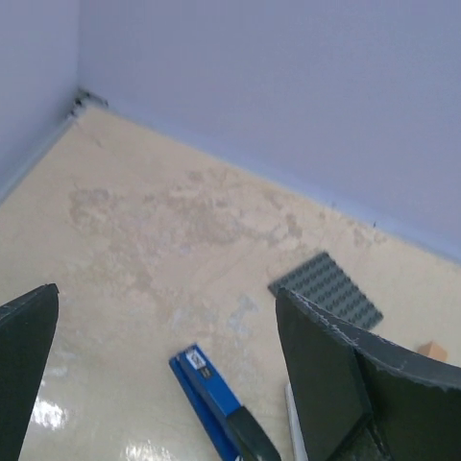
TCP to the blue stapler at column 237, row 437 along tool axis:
0.4 inches
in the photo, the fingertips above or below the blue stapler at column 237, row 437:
above
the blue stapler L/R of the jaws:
right
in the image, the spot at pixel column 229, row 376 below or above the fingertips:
below
